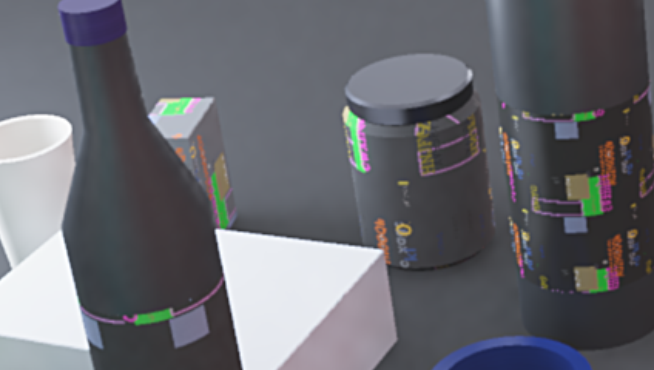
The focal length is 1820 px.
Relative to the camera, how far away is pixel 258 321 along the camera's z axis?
1.037 m

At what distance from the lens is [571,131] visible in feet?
3.327

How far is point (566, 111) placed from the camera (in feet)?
3.310

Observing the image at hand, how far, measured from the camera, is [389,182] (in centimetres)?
116.0

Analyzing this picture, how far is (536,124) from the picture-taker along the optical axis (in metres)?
1.020

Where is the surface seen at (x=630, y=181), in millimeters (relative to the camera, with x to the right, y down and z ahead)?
(172, -2, 1036)

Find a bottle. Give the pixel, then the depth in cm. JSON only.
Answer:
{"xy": [574, 100], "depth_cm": 100.5}

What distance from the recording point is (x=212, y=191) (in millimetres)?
1250

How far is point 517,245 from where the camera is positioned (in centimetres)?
108.1

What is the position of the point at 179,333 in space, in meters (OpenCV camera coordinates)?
(-0.073, 0.074, 0.898)

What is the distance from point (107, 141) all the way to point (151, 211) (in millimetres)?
40

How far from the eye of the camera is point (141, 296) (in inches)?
34.85

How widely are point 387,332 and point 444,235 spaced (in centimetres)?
9.6

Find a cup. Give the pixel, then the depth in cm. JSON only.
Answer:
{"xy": [25, 182], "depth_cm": 120.7}
